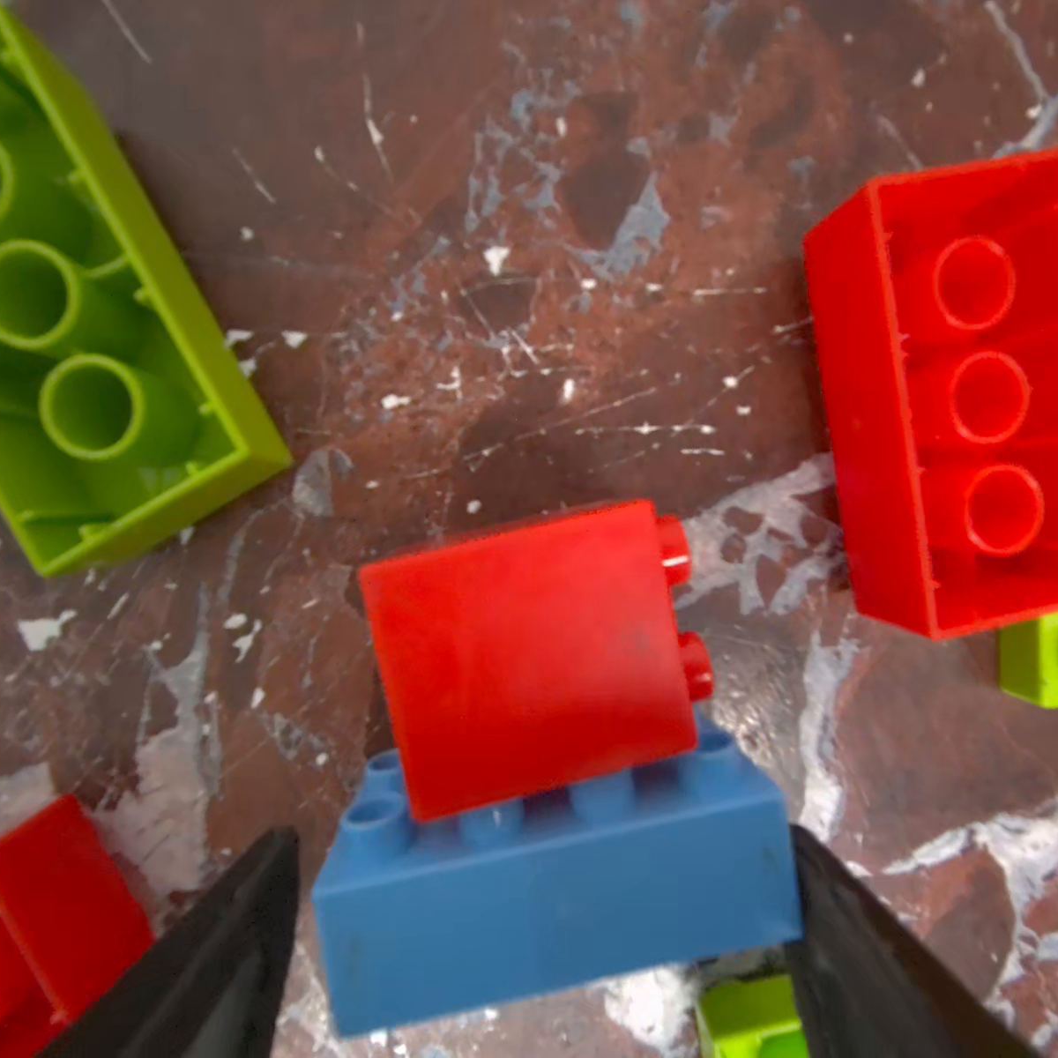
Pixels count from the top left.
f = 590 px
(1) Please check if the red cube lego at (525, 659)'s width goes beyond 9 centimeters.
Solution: no
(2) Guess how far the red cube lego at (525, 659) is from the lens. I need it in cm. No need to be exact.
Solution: 8 centimeters
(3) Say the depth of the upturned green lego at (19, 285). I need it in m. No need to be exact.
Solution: 0.08 meters
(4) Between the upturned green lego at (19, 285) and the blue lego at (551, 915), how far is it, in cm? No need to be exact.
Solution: 11 centimeters
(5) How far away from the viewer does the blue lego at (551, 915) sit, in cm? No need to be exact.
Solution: 8 centimeters
